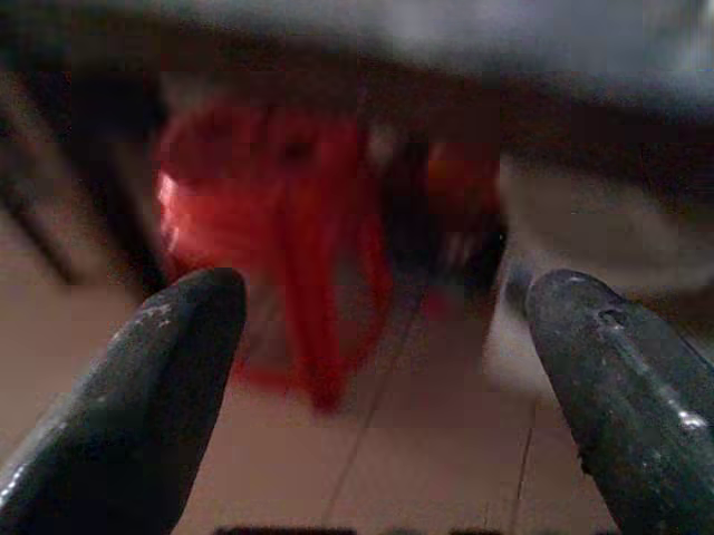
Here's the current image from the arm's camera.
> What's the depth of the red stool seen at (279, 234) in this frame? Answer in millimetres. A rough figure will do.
I'd say 542mm.
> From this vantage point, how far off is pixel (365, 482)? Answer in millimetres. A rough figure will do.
Estimated at 791mm.
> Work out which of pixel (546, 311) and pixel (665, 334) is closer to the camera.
Closer: pixel (665, 334)
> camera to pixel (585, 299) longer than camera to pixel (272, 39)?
no
